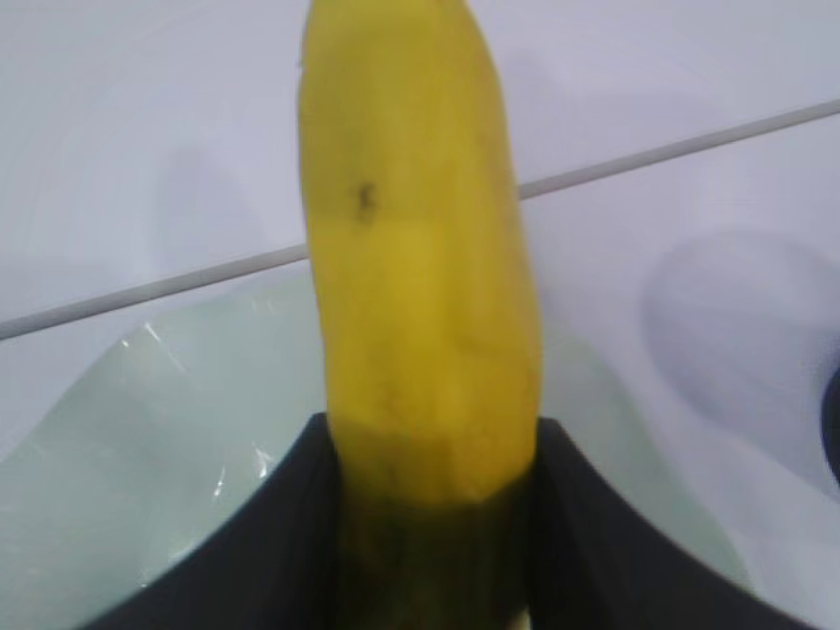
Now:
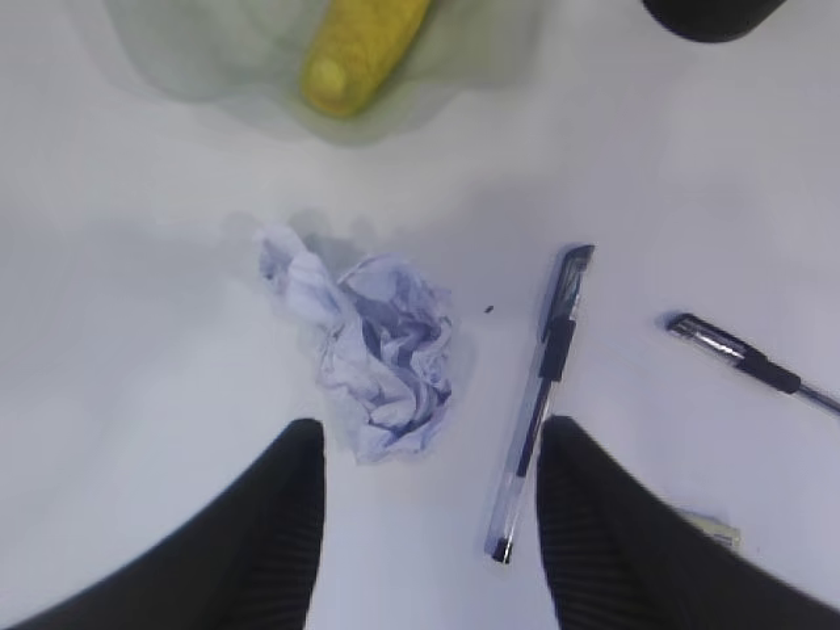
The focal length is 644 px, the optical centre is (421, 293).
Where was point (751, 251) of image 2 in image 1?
out of view
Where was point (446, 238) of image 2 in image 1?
out of view
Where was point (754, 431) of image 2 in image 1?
out of view
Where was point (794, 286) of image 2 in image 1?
out of view
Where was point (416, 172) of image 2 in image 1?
out of view
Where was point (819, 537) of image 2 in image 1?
out of view
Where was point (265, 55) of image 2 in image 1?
out of view
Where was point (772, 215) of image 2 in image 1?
out of view
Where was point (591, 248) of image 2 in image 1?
out of view
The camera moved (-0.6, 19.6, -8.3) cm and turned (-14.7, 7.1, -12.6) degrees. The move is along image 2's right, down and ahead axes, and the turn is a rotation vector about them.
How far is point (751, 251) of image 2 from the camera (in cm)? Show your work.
Same point in image 1: out of view, so can't triangulate
Estimated depth ≈ 32.4 cm
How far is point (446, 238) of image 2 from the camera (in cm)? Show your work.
Same point in image 1: out of view, so can't triangulate
Estimated depth ≈ 30.3 cm
